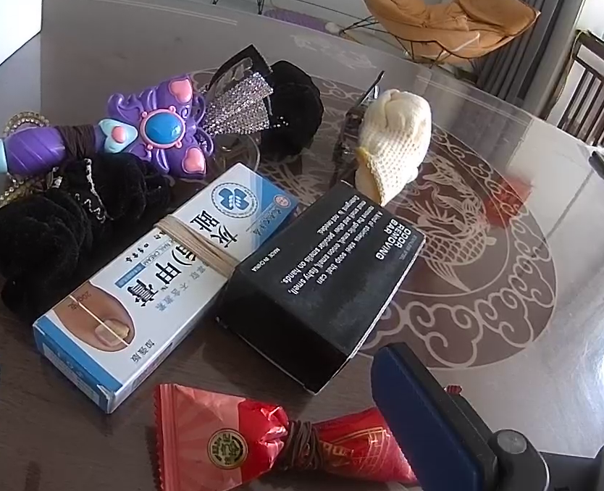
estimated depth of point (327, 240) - 258 mm
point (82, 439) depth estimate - 171 mm
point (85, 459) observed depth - 165 mm
